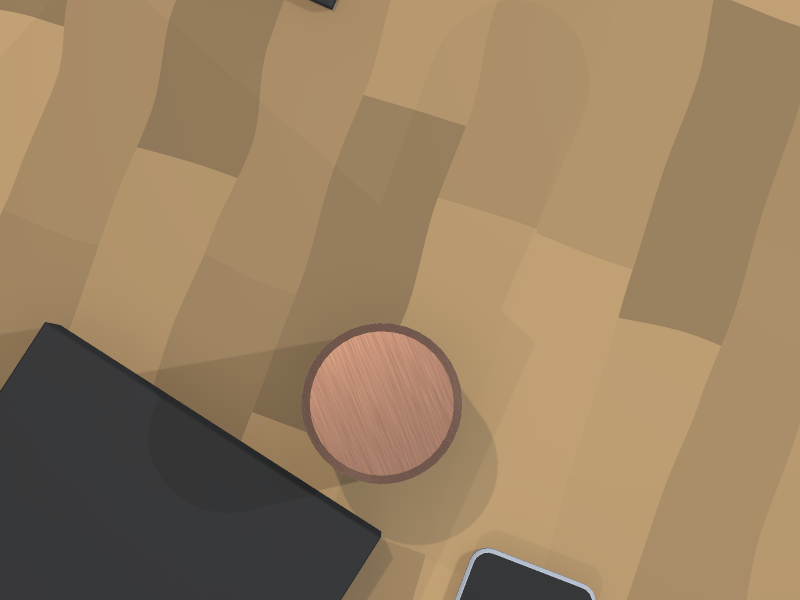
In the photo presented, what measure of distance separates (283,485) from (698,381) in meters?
0.224

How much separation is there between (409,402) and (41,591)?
0.711ft

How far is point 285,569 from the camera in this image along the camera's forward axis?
83.5 cm

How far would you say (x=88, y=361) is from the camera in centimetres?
84.1

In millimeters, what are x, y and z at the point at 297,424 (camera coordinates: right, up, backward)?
(-54, -65, -879)

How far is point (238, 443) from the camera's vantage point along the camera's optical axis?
2.803 feet

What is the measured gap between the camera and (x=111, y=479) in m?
0.837

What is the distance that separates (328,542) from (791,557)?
24.3cm

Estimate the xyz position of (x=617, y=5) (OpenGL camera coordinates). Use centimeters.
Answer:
(11.5, 15.6, -89.1)

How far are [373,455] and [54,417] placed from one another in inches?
6.92

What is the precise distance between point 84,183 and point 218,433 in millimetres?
156

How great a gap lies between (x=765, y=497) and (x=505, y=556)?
0.140m

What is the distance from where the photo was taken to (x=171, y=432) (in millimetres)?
839

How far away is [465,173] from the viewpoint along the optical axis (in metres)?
0.886

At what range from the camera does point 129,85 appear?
0.889 metres

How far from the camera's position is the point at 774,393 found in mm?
880

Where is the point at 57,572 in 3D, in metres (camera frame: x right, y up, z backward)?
(-0.170, -0.135, -0.835)

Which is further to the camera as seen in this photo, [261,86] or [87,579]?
[261,86]

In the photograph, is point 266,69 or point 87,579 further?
point 266,69

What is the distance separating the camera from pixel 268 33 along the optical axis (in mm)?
890
